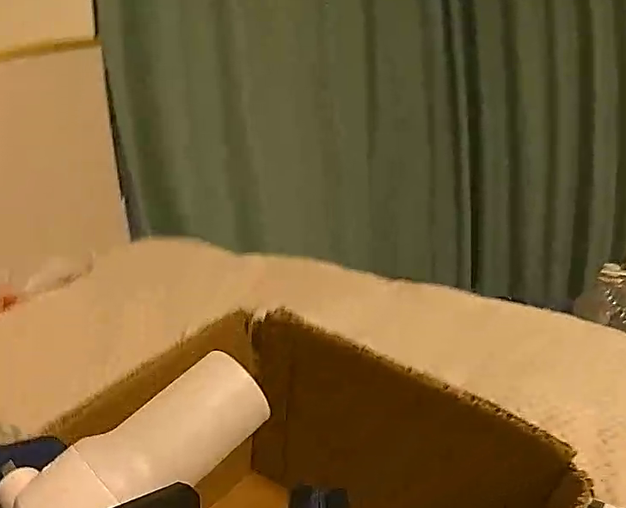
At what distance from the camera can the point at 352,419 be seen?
1.015ft

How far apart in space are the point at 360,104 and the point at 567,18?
0.984 m

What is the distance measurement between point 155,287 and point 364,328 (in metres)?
0.327

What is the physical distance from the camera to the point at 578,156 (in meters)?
1.967

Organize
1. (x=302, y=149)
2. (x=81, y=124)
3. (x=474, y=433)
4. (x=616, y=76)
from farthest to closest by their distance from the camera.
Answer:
1. (x=616, y=76)
2. (x=302, y=149)
3. (x=81, y=124)
4. (x=474, y=433)

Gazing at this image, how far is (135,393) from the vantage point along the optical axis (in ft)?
0.861

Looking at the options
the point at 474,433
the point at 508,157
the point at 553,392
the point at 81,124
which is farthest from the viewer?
the point at 508,157

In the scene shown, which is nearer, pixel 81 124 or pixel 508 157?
pixel 81 124

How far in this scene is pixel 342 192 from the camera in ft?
5.586

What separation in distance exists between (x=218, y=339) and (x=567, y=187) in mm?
2067

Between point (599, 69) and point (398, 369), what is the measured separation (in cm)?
203.3

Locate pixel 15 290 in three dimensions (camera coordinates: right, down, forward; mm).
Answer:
(-503, 42, 799)

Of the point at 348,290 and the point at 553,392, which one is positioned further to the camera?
the point at 348,290

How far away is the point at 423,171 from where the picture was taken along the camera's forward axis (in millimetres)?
2128

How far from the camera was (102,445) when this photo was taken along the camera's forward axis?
15.5cm

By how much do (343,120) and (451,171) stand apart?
2.478ft

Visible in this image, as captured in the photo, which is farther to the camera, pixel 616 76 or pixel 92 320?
pixel 616 76

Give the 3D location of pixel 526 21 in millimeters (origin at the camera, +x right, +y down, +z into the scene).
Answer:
(865, -1012, 1942)

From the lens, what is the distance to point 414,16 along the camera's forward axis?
1.975m

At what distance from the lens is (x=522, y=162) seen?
6.970 feet

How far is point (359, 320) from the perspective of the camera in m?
0.595

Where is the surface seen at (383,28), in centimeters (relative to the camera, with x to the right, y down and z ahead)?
(25.0, -84.1, 182.3)

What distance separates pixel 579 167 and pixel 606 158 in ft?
0.412
